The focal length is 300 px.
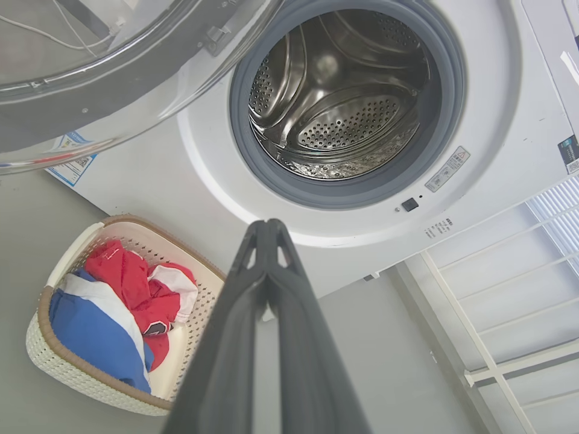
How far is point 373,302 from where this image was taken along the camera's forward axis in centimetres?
145.4

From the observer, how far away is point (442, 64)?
15.41 inches

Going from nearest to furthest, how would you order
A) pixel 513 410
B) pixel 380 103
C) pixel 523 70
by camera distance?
1. pixel 523 70
2. pixel 380 103
3. pixel 513 410

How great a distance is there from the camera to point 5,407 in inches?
14.01

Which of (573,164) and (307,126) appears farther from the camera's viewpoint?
(307,126)

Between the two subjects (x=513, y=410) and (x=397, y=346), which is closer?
(x=397, y=346)

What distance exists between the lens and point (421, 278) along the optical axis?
204.0cm

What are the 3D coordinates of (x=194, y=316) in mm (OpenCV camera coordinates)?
(-192, 199, 592)

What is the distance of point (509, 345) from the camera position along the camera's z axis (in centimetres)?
172.5

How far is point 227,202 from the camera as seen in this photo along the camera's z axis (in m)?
0.54

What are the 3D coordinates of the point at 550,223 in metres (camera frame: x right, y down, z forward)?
(1.448, 0.039, 1.644)

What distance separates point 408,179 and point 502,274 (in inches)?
66.40

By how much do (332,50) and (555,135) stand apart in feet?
1.65

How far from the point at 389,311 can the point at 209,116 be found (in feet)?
4.63

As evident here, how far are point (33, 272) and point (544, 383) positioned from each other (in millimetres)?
2316

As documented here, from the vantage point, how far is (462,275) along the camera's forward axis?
1893mm

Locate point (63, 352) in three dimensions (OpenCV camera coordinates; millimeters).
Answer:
(-250, 151, 314)

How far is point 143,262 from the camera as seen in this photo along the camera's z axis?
1.589ft

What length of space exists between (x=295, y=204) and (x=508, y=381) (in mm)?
1980

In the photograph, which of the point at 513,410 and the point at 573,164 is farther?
the point at 513,410

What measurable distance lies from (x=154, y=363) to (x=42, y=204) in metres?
0.35

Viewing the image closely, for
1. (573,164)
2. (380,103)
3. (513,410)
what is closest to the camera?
(573,164)

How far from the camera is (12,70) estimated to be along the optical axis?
0.658 ft
